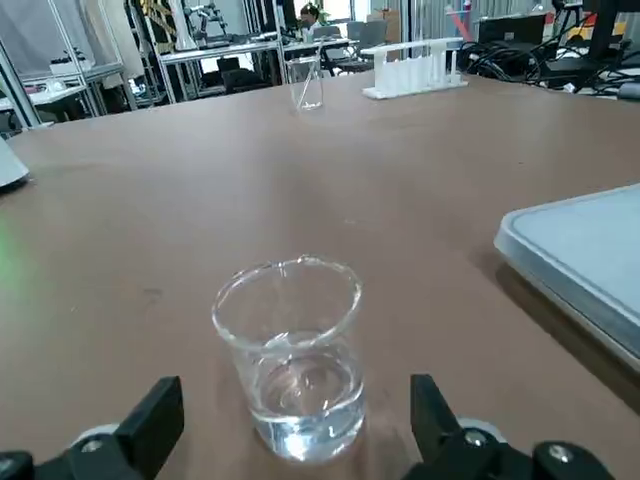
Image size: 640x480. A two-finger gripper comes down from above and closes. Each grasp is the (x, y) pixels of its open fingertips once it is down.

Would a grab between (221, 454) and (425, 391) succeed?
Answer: No

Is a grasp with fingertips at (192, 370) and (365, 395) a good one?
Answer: Yes

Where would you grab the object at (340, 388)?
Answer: [[208, 348], [370, 300]]

